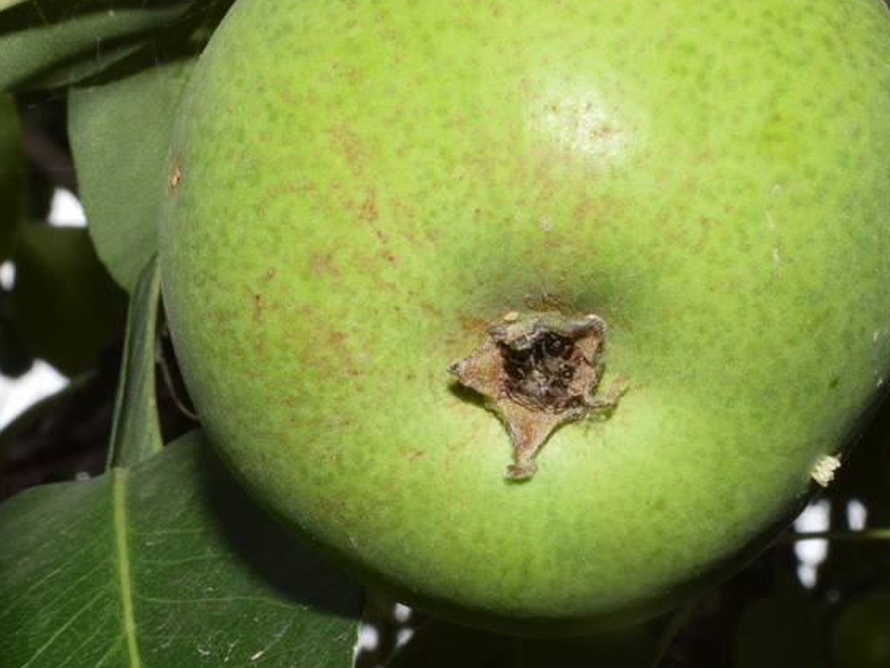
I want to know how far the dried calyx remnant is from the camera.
Around 17.9 centimeters
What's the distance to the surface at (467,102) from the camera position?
Around 17.0 centimeters
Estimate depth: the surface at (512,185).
Around 17.0 centimeters
